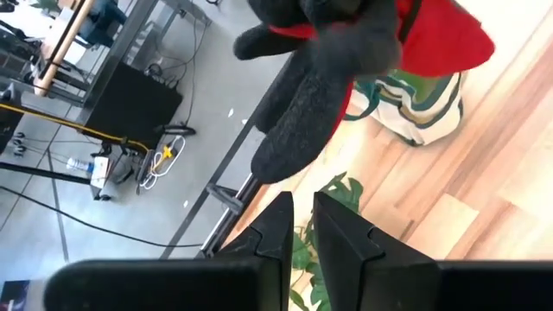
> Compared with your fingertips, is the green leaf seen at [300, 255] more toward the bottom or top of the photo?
bottom
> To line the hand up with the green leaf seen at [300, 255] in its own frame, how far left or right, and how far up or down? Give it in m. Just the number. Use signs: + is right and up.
[0.014, -0.164]
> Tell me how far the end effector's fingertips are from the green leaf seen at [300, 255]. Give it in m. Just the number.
0.240
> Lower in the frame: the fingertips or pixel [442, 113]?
the fingertips
